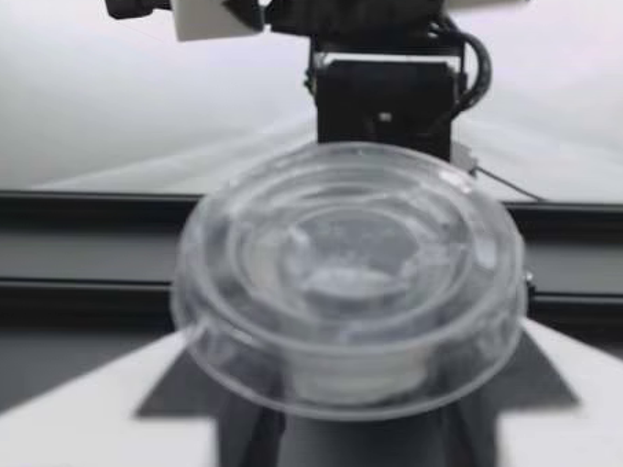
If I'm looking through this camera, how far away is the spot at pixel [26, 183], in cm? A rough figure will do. 85 centimetres.
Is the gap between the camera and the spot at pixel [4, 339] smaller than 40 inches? Yes.
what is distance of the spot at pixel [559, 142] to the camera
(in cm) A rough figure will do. 84 centimetres.
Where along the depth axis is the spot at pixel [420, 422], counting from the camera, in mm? 467 millimetres.
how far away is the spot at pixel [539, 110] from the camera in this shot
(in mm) 840 millimetres.
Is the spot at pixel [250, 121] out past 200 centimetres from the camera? No.
